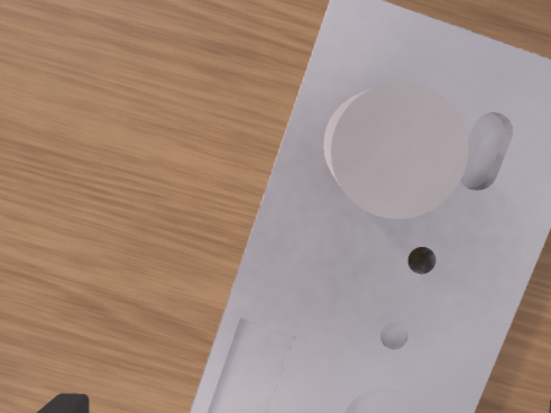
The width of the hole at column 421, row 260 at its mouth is 0.010 metres.
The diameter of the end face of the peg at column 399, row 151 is 0.038 metres.
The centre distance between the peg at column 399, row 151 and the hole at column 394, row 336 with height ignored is 0.070 metres.
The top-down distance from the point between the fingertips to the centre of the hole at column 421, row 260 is 0.045 metres.
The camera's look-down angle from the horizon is 82 deg.
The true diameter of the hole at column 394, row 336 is 0.010 metres.
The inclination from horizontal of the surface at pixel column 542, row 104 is 0 deg.
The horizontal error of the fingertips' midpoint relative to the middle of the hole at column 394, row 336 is 0.031 metres.
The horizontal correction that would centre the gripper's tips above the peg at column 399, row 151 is 0.068 metres.
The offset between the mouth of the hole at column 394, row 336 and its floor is 0.003 metres.
